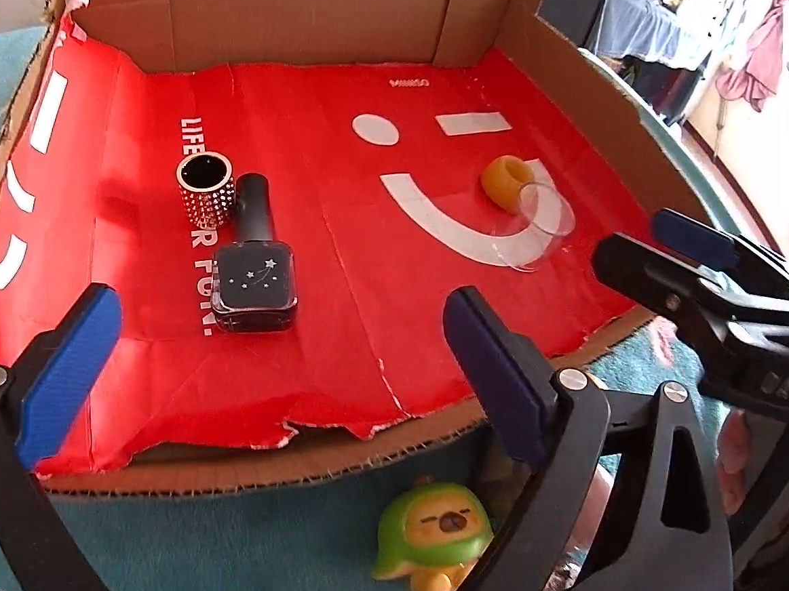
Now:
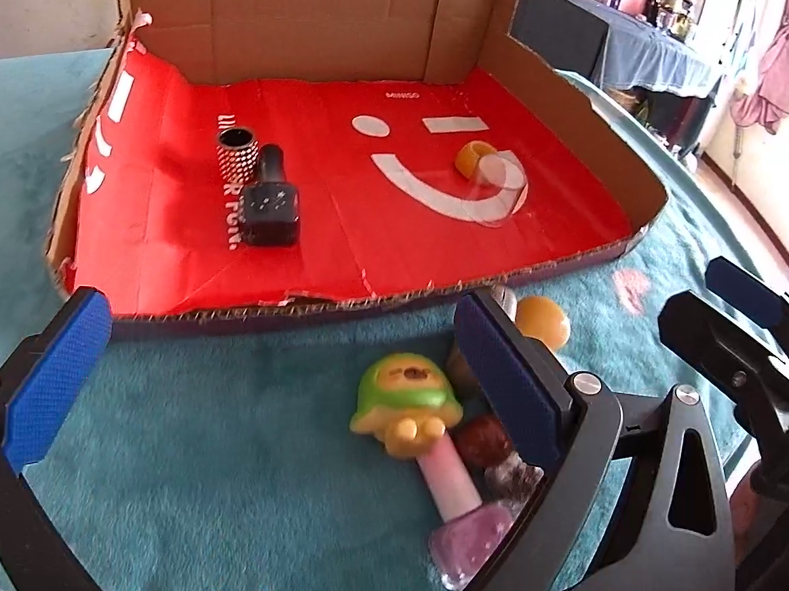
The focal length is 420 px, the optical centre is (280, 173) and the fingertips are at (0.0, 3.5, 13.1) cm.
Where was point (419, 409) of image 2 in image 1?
[456, 566]
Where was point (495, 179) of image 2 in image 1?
[528, 207]
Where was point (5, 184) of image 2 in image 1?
out of view
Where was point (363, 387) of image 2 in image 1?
[386, 528]
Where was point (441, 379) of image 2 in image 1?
[480, 517]
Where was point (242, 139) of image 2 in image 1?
[212, 173]
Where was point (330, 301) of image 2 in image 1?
[346, 435]
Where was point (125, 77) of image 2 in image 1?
[56, 81]
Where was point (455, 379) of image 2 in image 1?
[493, 507]
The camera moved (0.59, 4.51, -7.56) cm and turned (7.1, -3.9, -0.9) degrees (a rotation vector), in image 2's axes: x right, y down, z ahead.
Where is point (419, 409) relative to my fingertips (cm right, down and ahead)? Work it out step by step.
In image 1: (456, 566)
Lens distortion: too large to triangulate
Depth by eye ~ 13.6 cm
Right of the camera ~ 5.3 cm
Down from the camera ~ 9.1 cm
From the fingertips = (right, down, depth) - fingertips = (5.3, 9.1, 13.6) - (0.0, 3.5, 13.1) = (5.3, 5.6, 0.5) cm
Between the fingers? no
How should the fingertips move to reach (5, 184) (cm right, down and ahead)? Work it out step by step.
In image 1: out of view, so can't triangulate
Depth by eye ~ 26.3 cm
Right of the camera ~ -20.4 cm
Down from the camera ~ 0.8 cm
From the fingertips = (right, down, depth) - fingertips = (-20.4, 0.8, 26.3) - (0.0, 3.5, 13.1) = (-20.4, -2.7, 13.2) cm
Between the fingers? no
